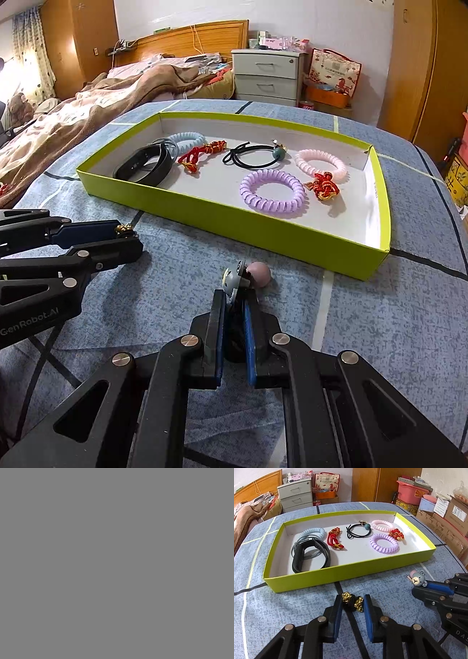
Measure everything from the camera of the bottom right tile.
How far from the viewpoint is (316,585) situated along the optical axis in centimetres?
13.3

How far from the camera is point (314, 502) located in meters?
1.234

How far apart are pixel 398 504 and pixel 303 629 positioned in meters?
1.200

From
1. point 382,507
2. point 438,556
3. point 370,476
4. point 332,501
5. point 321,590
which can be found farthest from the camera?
point 332,501

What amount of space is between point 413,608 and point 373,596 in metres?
0.059

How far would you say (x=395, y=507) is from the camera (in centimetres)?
37.5

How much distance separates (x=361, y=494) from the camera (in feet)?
3.870

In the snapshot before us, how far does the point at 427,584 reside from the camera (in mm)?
122

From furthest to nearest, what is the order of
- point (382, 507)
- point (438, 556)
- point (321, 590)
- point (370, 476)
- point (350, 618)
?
point (370, 476) → point (382, 507) → point (438, 556) → point (321, 590) → point (350, 618)

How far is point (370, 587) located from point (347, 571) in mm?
38

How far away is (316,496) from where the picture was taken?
1250mm

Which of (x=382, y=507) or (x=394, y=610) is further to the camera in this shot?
(x=382, y=507)

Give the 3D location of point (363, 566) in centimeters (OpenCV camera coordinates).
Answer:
(1.4, 0.4, 13.1)

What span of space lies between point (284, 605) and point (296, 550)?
8.0 centimetres

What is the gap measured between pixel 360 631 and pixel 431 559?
7.76 inches

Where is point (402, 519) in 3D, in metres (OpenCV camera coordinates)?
(0.128, -0.111, 0.237)

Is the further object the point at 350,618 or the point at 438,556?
the point at 438,556

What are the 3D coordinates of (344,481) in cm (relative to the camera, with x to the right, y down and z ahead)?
(-10.6, -129.4, 136.3)

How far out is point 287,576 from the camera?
10.4 centimetres

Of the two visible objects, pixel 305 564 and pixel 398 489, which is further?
pixel 398 489

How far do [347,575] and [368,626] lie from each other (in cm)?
7.1

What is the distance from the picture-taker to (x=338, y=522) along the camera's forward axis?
233mm

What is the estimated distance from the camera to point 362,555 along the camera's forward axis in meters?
0.174
